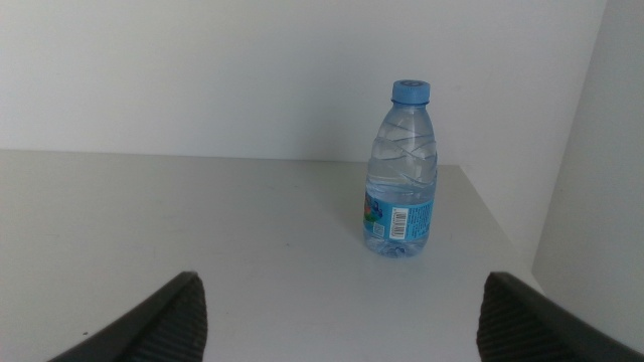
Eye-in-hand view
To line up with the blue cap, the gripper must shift right.
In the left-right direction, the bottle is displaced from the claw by 63 mm to the right.
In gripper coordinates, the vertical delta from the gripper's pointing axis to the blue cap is 7 mm up.
